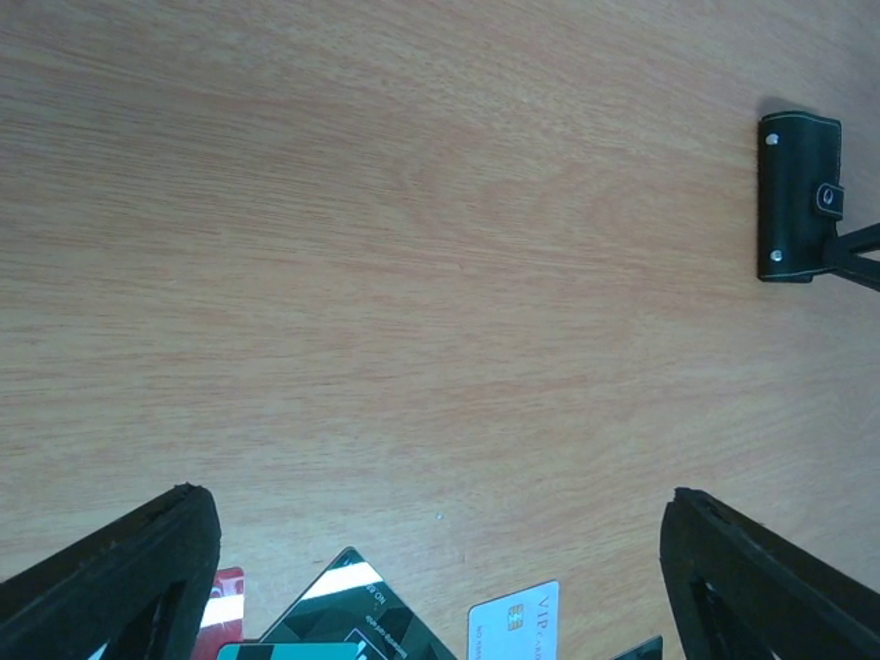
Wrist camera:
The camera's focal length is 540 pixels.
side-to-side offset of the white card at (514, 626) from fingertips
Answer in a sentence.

The lateral move that lines the hand up with the white card at (514, 626) is 3.5 centimetres to the right.

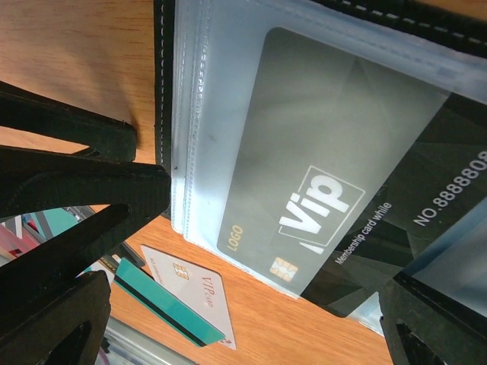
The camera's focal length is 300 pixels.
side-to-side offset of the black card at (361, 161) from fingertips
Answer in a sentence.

The lateral move that lines the hand up with the black card at (361, 161) is 2.7 centimetres to the right.

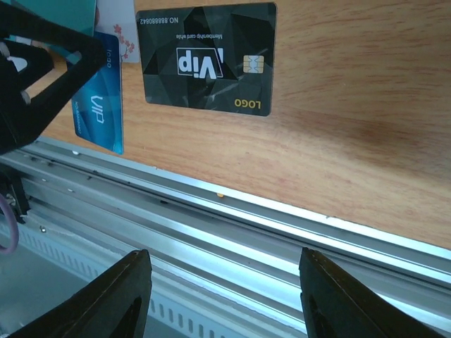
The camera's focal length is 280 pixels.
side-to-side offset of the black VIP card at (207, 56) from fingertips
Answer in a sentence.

The lateral move that lines the hand up with the black VIP card at (207, 56) is 1.0 centimetres to the left.

